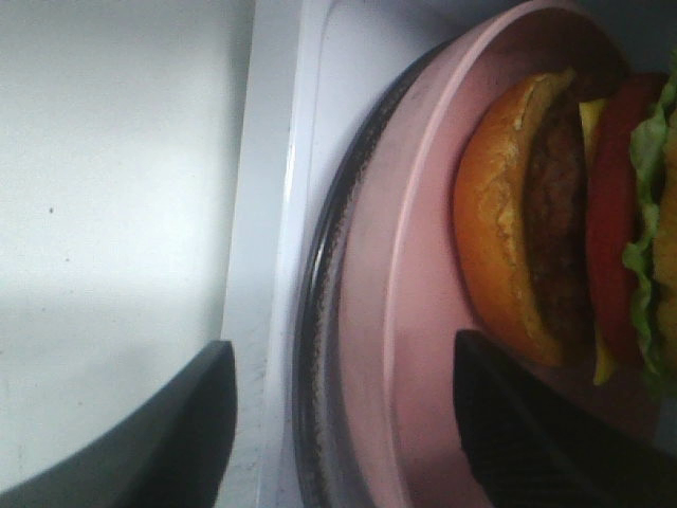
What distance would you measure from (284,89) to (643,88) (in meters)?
0.102

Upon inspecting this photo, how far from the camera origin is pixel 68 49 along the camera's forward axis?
0.495 feet

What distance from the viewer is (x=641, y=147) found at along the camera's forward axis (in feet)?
0.458

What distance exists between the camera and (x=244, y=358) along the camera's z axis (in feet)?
0.502

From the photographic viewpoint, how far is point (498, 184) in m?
0.161

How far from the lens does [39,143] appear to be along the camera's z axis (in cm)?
14.7

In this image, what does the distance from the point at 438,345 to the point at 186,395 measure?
0.371 ft

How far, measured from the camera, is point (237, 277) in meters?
0.161

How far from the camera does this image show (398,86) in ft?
0.530

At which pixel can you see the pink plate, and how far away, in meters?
(414, 316), 0.173 meters

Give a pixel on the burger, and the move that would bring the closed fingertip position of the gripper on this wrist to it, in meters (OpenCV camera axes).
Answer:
(561, 211), offset (0.064, -0.038, 0.035)

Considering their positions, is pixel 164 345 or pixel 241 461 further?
pixel 164 345

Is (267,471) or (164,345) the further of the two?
(164,345)

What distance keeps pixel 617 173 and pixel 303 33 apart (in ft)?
0.308

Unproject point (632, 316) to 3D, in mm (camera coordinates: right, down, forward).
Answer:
(81, 23, 147)

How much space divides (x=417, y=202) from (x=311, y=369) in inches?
2.49

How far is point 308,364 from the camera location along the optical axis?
146 mm

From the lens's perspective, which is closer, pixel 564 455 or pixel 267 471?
pixel 564 455

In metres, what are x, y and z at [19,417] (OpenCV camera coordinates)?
(-0.087, 0.050, 0.146)
